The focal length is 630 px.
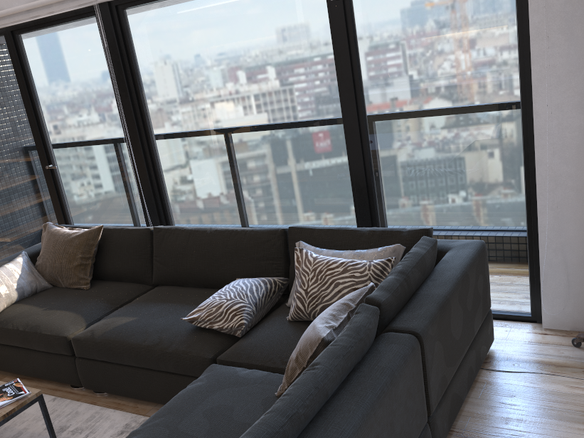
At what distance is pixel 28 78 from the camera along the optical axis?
470 cm

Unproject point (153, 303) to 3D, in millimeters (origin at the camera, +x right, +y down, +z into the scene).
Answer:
(-774, 470, 3496)

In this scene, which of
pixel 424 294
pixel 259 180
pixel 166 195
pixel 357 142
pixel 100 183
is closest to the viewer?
pixel 424 294

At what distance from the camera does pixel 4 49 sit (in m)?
4.73

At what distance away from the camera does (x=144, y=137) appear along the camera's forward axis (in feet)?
14.1

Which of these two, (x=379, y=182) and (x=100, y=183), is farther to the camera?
(x=100, y=183)

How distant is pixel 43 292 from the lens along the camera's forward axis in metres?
3.98

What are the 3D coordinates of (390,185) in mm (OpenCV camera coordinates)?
(552, -185, 3562)

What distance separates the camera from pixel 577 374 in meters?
2.84

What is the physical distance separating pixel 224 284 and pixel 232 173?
85 centimetres

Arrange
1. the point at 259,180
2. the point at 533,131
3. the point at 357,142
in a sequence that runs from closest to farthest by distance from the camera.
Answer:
the point at 533,131 < the point at 357,142 < the point at 259,180

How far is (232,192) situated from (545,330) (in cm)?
205

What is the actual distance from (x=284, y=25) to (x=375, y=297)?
189cm

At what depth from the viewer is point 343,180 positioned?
3.69m

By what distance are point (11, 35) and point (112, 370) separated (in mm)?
2778

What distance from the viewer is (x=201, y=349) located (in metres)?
2.90

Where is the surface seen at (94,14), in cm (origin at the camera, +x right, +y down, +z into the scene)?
(-130, -134, 419)

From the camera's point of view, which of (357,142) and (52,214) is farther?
(52,214)

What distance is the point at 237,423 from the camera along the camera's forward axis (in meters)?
2.23

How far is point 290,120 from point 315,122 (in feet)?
0.54

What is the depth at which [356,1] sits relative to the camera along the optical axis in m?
3.33

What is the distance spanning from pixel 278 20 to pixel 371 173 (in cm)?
100
